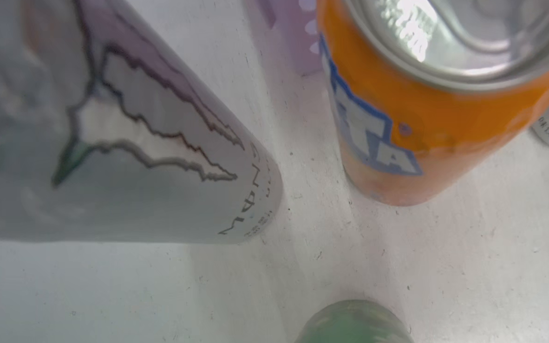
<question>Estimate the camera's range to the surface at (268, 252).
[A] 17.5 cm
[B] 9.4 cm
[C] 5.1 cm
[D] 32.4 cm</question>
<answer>A</answer>
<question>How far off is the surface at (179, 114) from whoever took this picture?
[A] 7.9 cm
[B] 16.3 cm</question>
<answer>A</answer>
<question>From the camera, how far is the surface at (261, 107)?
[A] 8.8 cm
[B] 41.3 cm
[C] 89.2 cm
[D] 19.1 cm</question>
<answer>D</answer>
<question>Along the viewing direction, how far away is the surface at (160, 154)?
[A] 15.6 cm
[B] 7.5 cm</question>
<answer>B</answer>
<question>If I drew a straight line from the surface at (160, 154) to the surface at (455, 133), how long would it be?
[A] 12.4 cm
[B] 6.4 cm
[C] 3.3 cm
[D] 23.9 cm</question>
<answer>B</answer>
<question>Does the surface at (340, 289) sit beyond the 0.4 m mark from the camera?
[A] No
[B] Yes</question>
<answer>A</answer>
